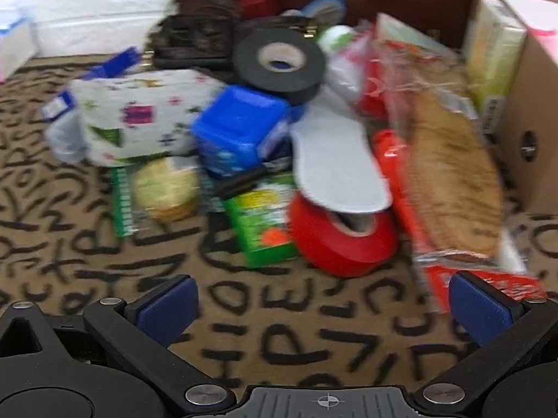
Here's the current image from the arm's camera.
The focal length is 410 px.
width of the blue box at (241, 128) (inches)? The true width of the blue box at (241, 128) is 2.9in.
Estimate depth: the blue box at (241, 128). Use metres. The range from the camera to the blue box at (241, 128) is 0.270m.
